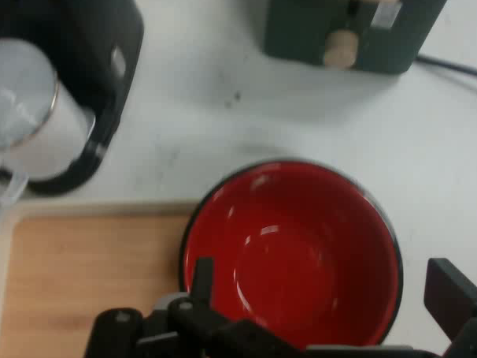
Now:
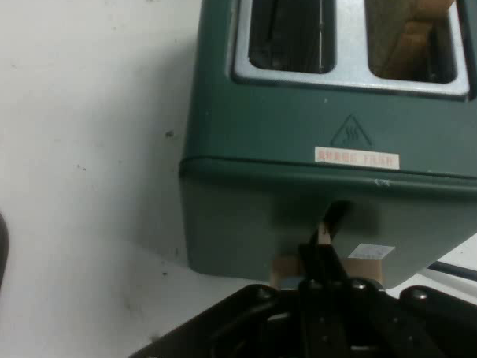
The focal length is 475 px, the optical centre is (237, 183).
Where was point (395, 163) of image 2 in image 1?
out of view
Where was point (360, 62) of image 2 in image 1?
out of view
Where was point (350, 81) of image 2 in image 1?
out of view
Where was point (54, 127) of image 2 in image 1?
out of view
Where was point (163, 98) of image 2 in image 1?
out of view
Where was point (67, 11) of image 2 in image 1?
out of view
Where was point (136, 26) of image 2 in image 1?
out of view
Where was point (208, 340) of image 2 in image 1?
out of view
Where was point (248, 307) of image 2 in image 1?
out of view
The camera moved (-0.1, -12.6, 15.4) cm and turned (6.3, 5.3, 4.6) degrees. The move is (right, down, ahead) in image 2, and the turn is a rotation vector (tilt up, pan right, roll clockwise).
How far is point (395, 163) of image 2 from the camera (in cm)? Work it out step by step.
Match in image 1: out of view, so can't triangulate
Estimated depth ≈ 17.8 cm
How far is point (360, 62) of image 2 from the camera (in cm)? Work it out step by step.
Match in image 1: out of view, so can't triangulate
Estimated depth ≈ 19.4 cm
